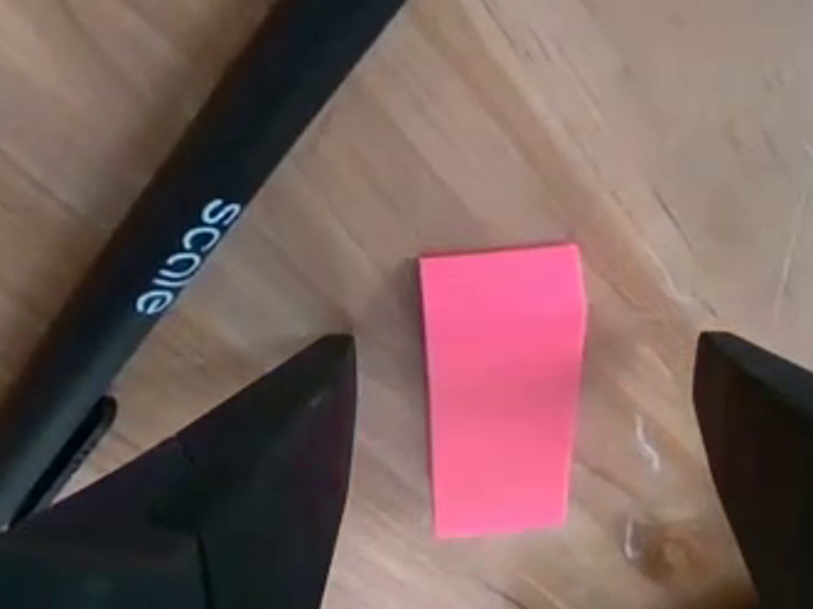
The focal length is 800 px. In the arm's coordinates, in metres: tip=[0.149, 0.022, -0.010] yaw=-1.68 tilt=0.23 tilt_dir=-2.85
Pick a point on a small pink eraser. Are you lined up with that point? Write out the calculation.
Small pink eraser: at (502, 384)
Spot straight below the gripper: (532, 351)
Gap right in the picture ≈ -0.004 m
Gap up in the picture ≈ -0.007 m
Picture right, in the arm's axes = (cos(yaw), sin(yaw)) = (cos(-1.68), sin(-1.68)) = (-0.109, -0.994)
Picture up, in the arm's axes = (-sin(yaw), cos(yaw)) = (0.994, -0.109)
Move = gap right × picture right + gap up × picture up = -0.004 × (-0.109, -0.994) + (-0.007) × (0.994, -0.109) = (-0.007, 0.005) m
Target = tip + move = (0.149, 0.022) + (-0.007, 0.005) = (0.142, 0.027) m
Length of the move = √((-0.007)² + 0.005²) = 0.009 m
Lined up (within 0.02 m)? 0.009 < 0.02, so yes
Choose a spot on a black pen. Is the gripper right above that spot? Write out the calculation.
Black pen: at (249, 155)
Spot straight below the gripper: (532, 351)
Gap right in the picture ≈ -0.033 m
Gap up in the picture ≈ 0.036 m
Picture right, in the arm's axes = (cos(yaw), sin(yaw)) = (cos(-1.68), sin(-1.68)) = (-0.109, -0.994)
Picture up, in the arm's axes = (-sin(yaw), cos(yaw)) = (0.994, -0.109)
Move = gap right × picture right + gap up × picture up = -0.033 × (-0.109, -0.994) + 0.036 × (0.994, -0.109) = (0.039, 0.029) m
Target = tip + move = (0.149, 0.022) + (0.039, 0.029) = (0.188, 0.051) m
Length of the move = √(0.039² + 0.029²) = 0.049 m
Lined up (within 0.02 m)? 0.049 ≥ 0.02, so no
